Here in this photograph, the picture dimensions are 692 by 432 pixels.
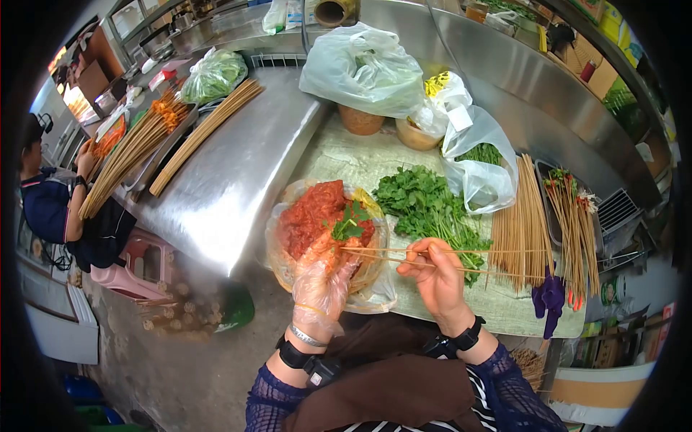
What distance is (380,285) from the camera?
1.247 feet

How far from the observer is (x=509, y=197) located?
0.39 metres

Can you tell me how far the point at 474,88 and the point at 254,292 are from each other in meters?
1.14

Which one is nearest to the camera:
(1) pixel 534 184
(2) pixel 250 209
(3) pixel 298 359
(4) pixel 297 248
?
(3) pixel 298 359

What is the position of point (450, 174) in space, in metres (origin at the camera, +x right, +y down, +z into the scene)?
(0.243, -0.107, 0.489)

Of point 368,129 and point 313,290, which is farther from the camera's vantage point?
point 368,129

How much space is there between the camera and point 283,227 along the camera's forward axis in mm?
385

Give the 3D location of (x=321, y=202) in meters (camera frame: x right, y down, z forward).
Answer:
(-0.051, -0.029, 0.390)

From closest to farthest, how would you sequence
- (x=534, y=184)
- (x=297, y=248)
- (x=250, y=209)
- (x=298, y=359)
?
(x=298, y=359) < (x=250, y=209) < (x=297, y=248) < (x=534, y=184)

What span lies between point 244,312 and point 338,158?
0.82 metres

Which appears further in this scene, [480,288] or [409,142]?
[409,142]

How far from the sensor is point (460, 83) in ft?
1.33

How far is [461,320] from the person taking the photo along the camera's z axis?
270 millimetres

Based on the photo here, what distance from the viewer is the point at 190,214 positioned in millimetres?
338

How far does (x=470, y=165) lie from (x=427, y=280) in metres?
0.28

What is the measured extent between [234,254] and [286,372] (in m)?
0.20

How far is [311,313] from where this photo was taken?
258mm

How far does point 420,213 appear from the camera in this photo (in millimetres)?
424

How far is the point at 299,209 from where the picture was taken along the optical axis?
39.2 centimetres

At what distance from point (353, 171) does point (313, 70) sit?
0.25 meters

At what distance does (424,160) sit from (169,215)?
24.07 inches

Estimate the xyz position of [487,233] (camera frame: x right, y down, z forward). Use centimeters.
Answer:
(32.6, 3.5, 45.1)
